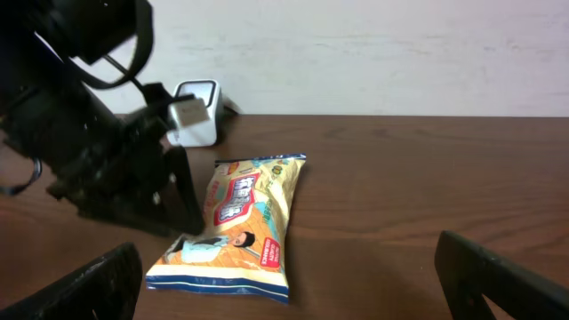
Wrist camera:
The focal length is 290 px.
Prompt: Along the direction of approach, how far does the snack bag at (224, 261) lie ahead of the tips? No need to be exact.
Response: 12 centimetres.

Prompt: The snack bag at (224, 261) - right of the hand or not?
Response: No.

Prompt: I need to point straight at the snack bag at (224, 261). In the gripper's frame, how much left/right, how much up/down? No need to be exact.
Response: Left: 5 centimetres, then down: 11 centimetres.

